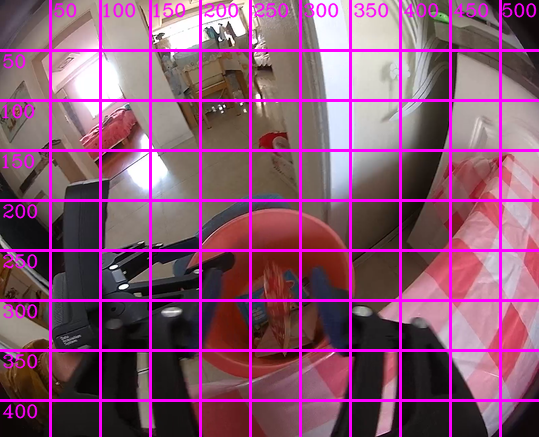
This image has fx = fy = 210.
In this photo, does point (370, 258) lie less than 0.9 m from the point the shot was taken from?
Yep

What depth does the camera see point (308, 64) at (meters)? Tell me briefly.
Close to 0.196 m.

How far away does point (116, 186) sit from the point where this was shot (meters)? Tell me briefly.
Somewhere near 1.784 m.

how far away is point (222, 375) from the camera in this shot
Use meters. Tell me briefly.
0.567 m from the camera.

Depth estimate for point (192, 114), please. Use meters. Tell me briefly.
Close to 1.921 m.

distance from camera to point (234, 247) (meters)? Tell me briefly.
I'd say 0.321 m.

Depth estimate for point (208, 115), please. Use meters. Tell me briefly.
2.172 m or so.

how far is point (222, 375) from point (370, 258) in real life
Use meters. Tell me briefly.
Approximately 0.698 m.

